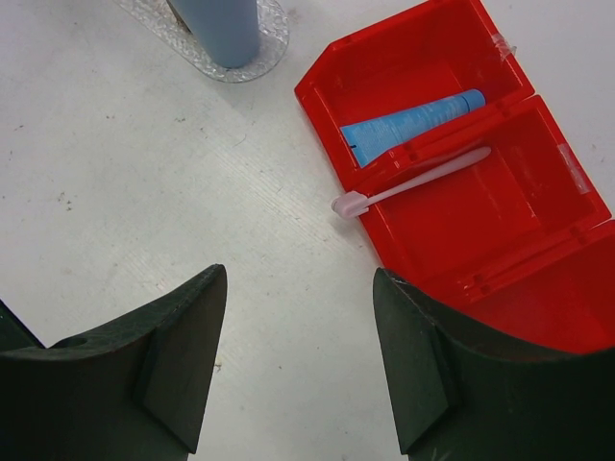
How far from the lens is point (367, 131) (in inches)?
14.10

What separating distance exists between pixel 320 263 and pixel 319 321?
0.057 m

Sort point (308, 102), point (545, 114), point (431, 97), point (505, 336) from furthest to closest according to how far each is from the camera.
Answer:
point (431, 97)
point (308, 102)
point (545, 114)
point (505, 336)

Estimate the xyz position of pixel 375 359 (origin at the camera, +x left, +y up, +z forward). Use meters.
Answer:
(-0.068, -0.128, 0.369)

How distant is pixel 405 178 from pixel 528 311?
0.182 meters

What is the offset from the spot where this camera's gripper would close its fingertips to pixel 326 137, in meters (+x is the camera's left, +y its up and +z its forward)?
(-0.023, 0.108, 0.221)

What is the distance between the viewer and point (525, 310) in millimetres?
369

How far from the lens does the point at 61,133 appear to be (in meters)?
0.416

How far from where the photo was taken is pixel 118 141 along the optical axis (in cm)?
41.2

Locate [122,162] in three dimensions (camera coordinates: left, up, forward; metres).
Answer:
(0.199, 0.072, 0.408)

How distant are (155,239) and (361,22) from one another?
0.330 metres

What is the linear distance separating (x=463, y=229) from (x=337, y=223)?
0.128 meters

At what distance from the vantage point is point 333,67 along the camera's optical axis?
1.164 ft

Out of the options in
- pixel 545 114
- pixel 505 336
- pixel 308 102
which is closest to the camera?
pixel 505 336

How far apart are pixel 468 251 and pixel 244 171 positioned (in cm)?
24.5

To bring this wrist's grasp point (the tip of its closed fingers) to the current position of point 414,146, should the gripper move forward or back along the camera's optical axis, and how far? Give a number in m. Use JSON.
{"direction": "forward", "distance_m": 0.171}

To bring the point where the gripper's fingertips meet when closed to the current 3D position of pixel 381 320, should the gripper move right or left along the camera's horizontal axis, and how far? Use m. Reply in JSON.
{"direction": "right", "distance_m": 0.030}

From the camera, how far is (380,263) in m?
0.384

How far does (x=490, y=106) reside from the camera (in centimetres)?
32.3

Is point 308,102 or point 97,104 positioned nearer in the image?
point 308,102

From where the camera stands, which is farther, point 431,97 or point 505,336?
point 431,97

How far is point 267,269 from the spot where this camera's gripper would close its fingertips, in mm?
240

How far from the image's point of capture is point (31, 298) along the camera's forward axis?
391mm

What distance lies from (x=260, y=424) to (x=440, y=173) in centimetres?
30.0

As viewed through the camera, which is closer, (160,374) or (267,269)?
(160,374)

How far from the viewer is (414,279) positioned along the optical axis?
1.115ft

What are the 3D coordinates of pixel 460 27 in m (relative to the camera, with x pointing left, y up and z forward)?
(-0.150, 0.194, 0.360)
